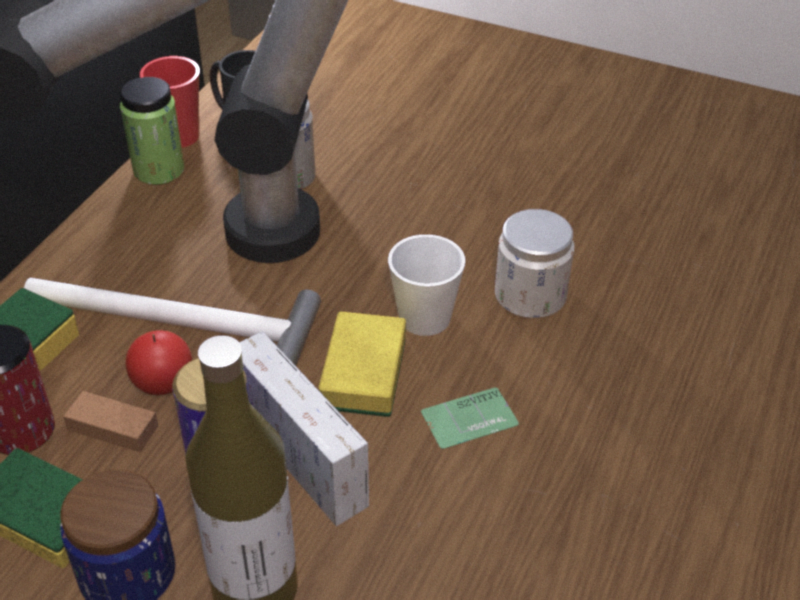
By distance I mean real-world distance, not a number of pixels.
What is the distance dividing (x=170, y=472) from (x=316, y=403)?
0.173 metres

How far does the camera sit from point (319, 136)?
1493 mm

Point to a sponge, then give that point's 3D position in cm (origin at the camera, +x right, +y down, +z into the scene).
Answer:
[34,504], at (-33.1, 18.5, 102.9)

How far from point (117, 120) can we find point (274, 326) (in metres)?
0.785

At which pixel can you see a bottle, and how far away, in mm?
(240, 486), 848 mm

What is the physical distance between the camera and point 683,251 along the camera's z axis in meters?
1.333

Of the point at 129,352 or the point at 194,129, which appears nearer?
the point at 129,352

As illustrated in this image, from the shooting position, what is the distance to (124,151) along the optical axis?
74.36 inches

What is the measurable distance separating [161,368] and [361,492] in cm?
24.3

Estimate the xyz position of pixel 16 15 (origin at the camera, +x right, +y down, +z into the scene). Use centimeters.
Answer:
(-38.1, -28.3, 112.9)

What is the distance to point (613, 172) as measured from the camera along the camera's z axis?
144.1 centimetres

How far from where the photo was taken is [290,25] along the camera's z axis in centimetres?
111.8

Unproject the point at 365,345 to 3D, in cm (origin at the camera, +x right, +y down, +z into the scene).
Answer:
(-3.6, 4.7, 117.3)

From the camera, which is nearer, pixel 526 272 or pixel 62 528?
pixel 62 528

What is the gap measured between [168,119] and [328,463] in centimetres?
55.5

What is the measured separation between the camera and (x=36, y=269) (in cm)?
130.2

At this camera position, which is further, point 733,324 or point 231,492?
point 733,324

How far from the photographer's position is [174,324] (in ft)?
4.040

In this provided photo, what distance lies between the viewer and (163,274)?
1.298m
